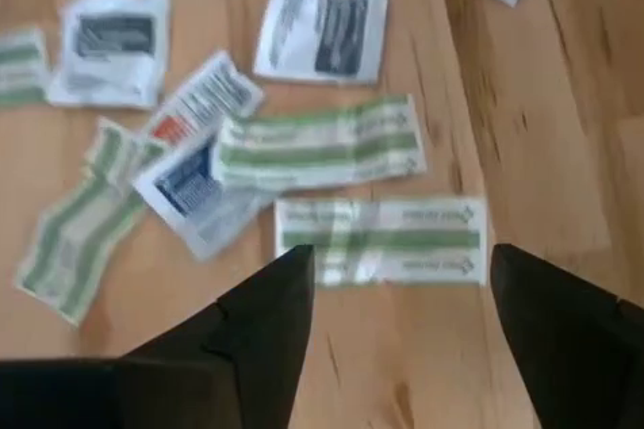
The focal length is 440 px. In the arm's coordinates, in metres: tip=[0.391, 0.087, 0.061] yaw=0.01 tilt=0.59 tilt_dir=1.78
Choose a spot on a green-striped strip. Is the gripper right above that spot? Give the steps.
Green-striped strip: at (380, 240)
Spot straight below the gripper: (417, 267)
Error right in the picture ≈ -0.014 m
Error up in the picture ≈ 0.011 m
Picture right, in the arm's axes = (cos(yaw), sin(yaw)) = (cos(0.01), sin(0.01)) = (1.000, 0.010)
Picture up, in the arm's axes = (-sin(yaw), cos(yaw)) = (-0.010, 1.000)
Move = error right × picture right + error up × picture up = -0.014 × (1.000, 0.010) + 0.011 × (-0.010, 1.000) = (-0.014, 0.011) m
New position = tip + move = (0.391, 0.087) + (-0.014, 0.011) = (0.377, 0.098) m
Length of the move = √((-0.014)² + 0.011²) = 0.018 m
Lined up (within 0.02 m)? 0.018 < 0.02, so yes
